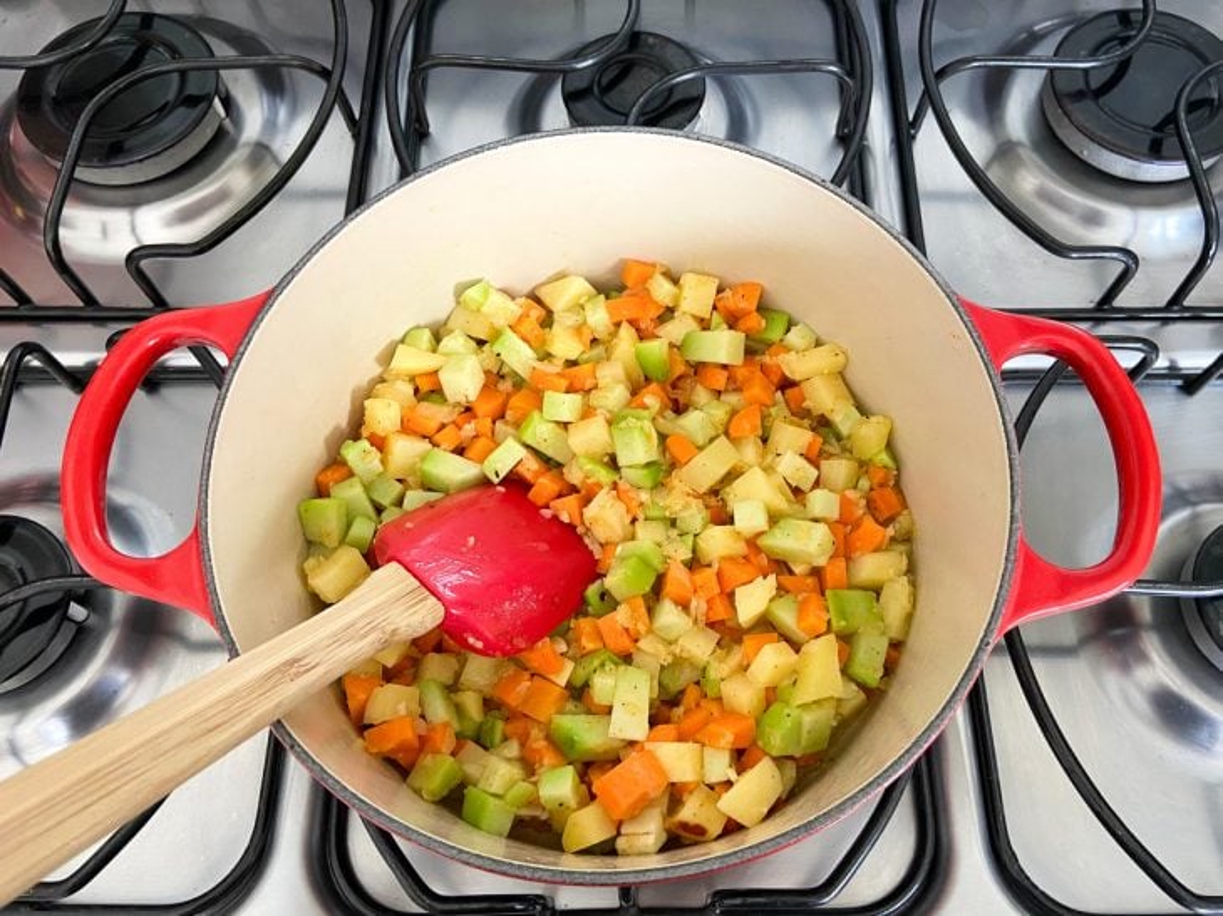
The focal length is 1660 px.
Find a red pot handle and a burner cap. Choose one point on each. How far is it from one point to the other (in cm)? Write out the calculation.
Red pot handle: at (1126, 454), depth ≈ 52.6 cm
Burner cap: at (133, 113), depth ≈ 65.2 cm
Offset across the image ≈ 37.7 cm
Depth offset = 65.2 − 52.6 = 12.6 cm
Total distance = √(offset across the image² + depth offset²) = √(37.7² + 12.6²) = 39.7 cm
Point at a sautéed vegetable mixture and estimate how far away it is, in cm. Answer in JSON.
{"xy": [670, 536], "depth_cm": 59.1}
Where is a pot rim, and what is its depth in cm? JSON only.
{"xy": [714, 858], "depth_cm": 49.0}
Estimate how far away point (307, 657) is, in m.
0.493
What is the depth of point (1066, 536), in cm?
60.4
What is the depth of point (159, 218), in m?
0.657
